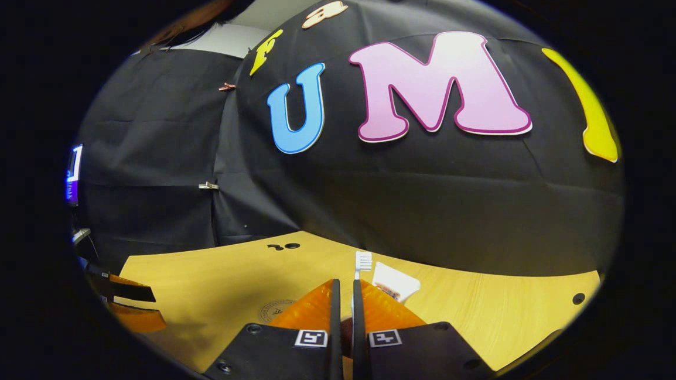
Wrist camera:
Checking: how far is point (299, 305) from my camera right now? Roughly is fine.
Estimated at 9cm.

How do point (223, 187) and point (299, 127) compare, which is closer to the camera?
Point (299, 127) is nearer.

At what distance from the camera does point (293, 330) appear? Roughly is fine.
Roughly 6cm from the viewpoint.

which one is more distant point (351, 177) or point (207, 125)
It's point (207, 125).

